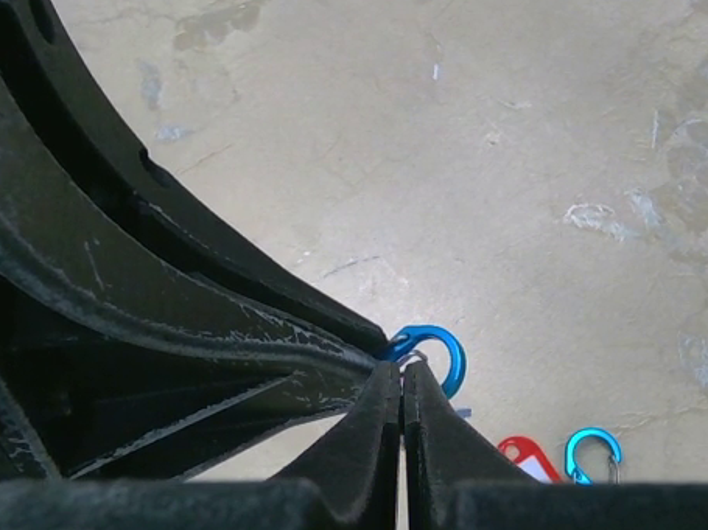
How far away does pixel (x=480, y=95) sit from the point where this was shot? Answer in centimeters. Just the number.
31.2

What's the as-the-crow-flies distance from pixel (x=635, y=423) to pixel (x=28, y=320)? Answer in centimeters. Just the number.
22.8

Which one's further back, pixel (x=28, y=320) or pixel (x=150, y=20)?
pixel (x=150, y=20)

